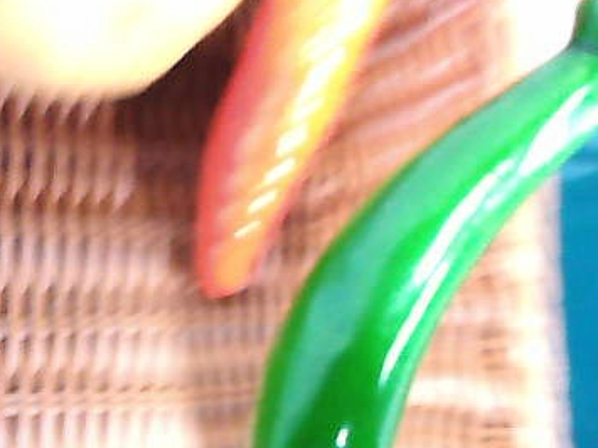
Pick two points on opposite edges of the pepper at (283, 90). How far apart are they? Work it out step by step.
Actual size ~ 2.8 cm
Edge pixels: (237, 67), (333, 115)
Apparent size = sqrt((333 - 237)**2 + (115 - 67)**2) = 107 px
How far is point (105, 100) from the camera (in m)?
0.210
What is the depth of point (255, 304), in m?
0.225
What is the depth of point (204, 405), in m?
0.216
